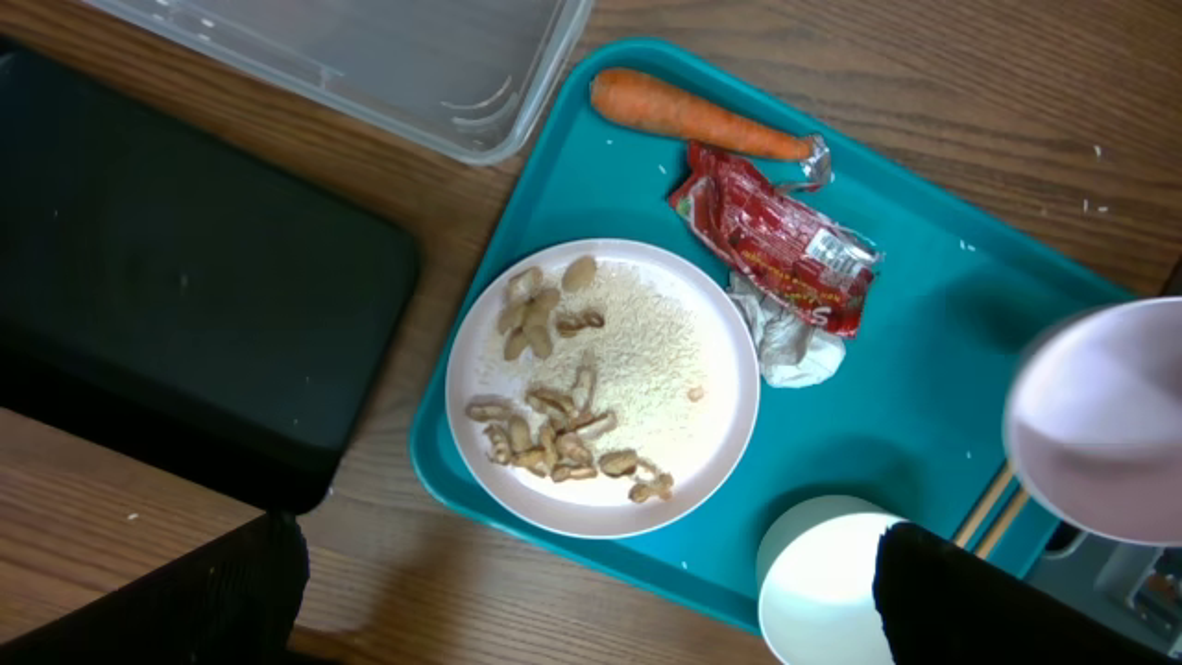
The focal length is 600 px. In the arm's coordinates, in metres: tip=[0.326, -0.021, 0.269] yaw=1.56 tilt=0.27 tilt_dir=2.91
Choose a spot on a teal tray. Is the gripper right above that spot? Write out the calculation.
Teal tray: at (883, 436)
Going straight down, the gripper lands at: (564, 303)
Error right in the image: about 0.210 m
Error up in the image: about -0.089 m
Image right, in the arm's axes = (cos(yaw), sin(yaw)) = (cos(1.56), sin(1.56)) = (0.011, 1.000)
Image up, in the arm's axes = (-sin(yaw), cos(yaw)) = (-1.000, 0.011)
Move = error right * image right + error up * image up = 0.210 * (0.011, 1.000) + (-0.089) * (-1.000, 0.011) = (0.091, 0.209) m
Target = tip + move = (0.326, -0.021) + (0.091, 0.209) = (0.417, 0.188) m
Length of the move = sqrt(0.091^2 + 0.209^2) = 0.228 m
Lined up (within 0.02 m)? 0.228 >= 0.02, so no
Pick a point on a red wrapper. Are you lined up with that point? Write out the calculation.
Red wrapper: at (782, 242)
Going straight down, the gripper lands at: (564, 303)
Error right in the image: about 0.125 m
Error up in the image: about 0.037 m
Image right, in the arm's axes = (cos(yaw), sin(yaw)) = (cos(1.56), sin(1.56)) = (0.011, 1.000)
Image up, in the arm's axes = (-sin(yaw), cos(yaw)) = (-1.000, 0.011)
Move = error right * image right + error up * image up = 0.125 * (0.011, 1.000) + 0.037 * (-1.000, 0.011) = (-0.036, 0.125) m
Target = tip + move = (0.326, -0.021) + (-0.036, 0.125) = (0.290, 0.104) m
Length of the move = sqrt((-0.036)^2 + 0.125^2) = 0.130 m
Lined up (within 0.02 m)? 0.130 >= 0.02, so no
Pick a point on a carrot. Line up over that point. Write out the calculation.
Carrot: at (638, 100)
Going straight down, the gripper lands at: (564, 303)
Error right in the image: about 0.038 m
Error up in the image: about 0.111 m
Image right, in the arm's axes = (cos(yaw), sin(yaw)) = (cos(1.56), sin(1.56)) = (0.011, 1.000)
Image up, in the arm's axes = (-sin(yaw), cos(yaw)) = (-1.000, 0.011)
Move = error right * image right + error up * image up = 0.038 * (0.011, 1.000) + 0.111 * (-1.000, 0.011) = (-0.111, 0.039) m
Target = tip + move = (0.326, -0.021) + (-0.111, 0.039) = (0.215, 0.018) m
Length of the move = sqrt((-0.111)^2 + 0.039^2) = 0.118 m
Lined up to begin with (within 0.02 m)? 0.118 >= 0.02, so no
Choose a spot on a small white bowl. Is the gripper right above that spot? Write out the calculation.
Small white bowl: at (819, 547)
Going straight down, the gripper lands at: (564, 303)
Error right in the image: about 0.168 m
Error up in the image: about -0.161 m
Image right, in the arm's axes = (cos(yaw), sin(yaw)) = (cos(1.56), sin(1.56)) = (0.011, 1.000)
Image up, in the arm's axes = (-sin(yaw), cos(yaw)) = (-1.000, 0.011)
Move = error right * image right + error up * image up = 0.168 * (0.011, 1.000) + (-0.161) * (-1.000, 0.011) = (0.163, 0.166) m
Target = tip + move = (0.326, -0.021) + (0.163, 0.166) = (0.489, 0.145) m
Length of the move = sqrt(0.163^2 + 0.166^2) = 0.233 m
Lined up (within 0.02 m)? 0.233 >= 0.02, so no
